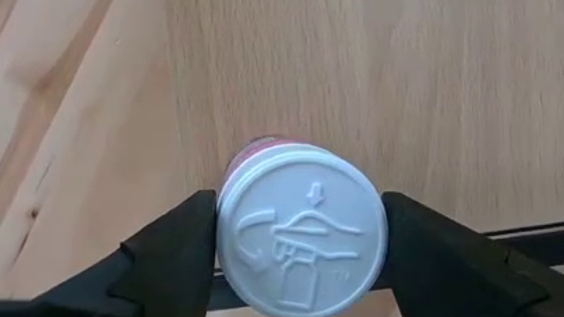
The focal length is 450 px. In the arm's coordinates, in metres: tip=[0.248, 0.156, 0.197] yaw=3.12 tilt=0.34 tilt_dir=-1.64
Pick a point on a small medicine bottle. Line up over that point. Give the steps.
Small medicine bottle: at (300, 239)
Going straight down, the gripper lands at: (307, 213)
Error right in the image ≈ -0.003 m
Error up in the image ≈ -0.002 m
Image right, in the arm's axes = (cos(yaw), sin(yaw)) = (cos(3.12), sin(3.12)) = (-1.000, 0.022)
Image up, in the arm's axes = (-sin(yaw), cos(yaw)) = (-0.022, -1.000)
Move = error right × image right + error up × image up = -0.003 × (-1.000, 0.022) + (-0.002) × (-0.022, -1.000) = (0.003, 0.002) m
Target = tip + move = (0.248, 0.156) + (0.003, 0.002) = (0.251, 0.158) m
Distance to move = √(0.003² + 0.002²) = 0.004 m
Already lined up (within 0.02 m)? 0.004 < 0.02, so yes
